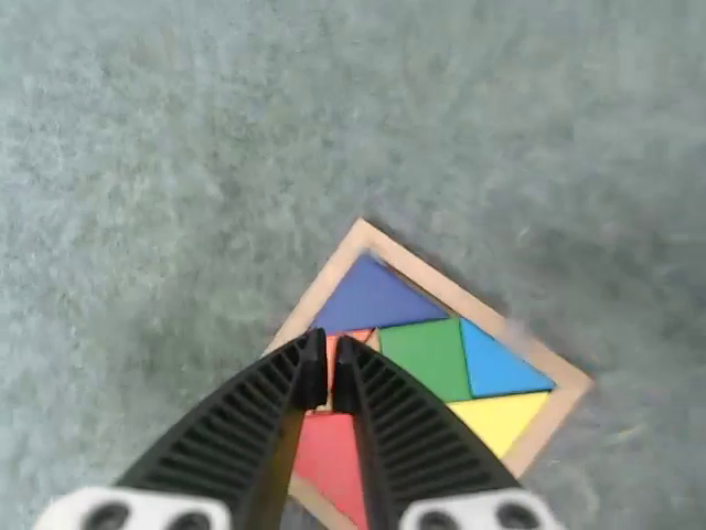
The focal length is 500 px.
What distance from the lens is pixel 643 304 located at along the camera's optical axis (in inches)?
8.62

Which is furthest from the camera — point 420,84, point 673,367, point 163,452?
point 420,84

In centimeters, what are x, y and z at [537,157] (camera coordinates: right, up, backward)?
(8.8, 4.7, -23.5)

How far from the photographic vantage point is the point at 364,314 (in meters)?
0.242

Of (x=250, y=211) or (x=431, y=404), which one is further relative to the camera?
(x=250, y=211)

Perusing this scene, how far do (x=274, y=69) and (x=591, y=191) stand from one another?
0.173 metres

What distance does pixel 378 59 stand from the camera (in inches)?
10.16

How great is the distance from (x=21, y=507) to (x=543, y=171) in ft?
1.130

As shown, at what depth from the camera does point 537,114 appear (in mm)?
236

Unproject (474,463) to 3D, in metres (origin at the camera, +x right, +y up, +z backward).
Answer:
(0.022, -0.036, -0.088)

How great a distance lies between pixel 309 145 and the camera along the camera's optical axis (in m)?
0.266

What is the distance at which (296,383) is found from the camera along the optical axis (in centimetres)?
11.1

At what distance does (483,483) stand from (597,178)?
18.5cm

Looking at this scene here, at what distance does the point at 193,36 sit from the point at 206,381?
0.635 ft

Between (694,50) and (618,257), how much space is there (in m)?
0.097

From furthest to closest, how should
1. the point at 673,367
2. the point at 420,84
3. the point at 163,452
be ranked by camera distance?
the point at 420,84 > the point at 673,367 > the point at 163,452

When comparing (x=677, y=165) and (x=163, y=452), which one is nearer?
(x=163, y=452)

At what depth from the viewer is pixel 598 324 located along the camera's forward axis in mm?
223

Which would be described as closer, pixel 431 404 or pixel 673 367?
pixel 431 404

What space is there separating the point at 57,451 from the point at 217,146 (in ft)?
0.651

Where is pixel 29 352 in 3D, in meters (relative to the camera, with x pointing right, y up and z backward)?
(-0.190, -0.056, -0.300)

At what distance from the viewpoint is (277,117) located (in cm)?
27.2

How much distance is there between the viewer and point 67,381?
0.293 metres
